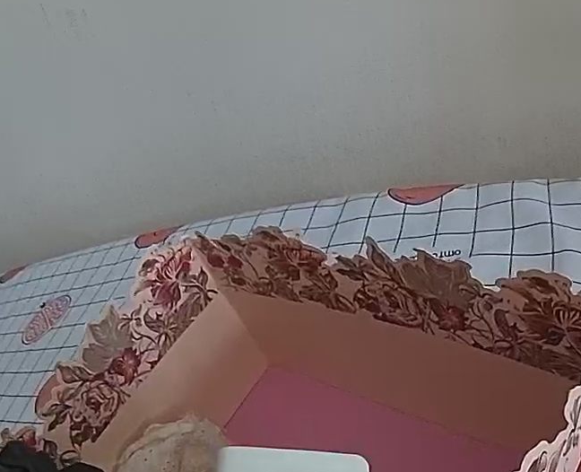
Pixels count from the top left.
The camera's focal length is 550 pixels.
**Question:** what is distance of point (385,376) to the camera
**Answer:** 274 mm

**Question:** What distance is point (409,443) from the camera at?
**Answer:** 267 mm

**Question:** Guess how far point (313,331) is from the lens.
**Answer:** 291 mm

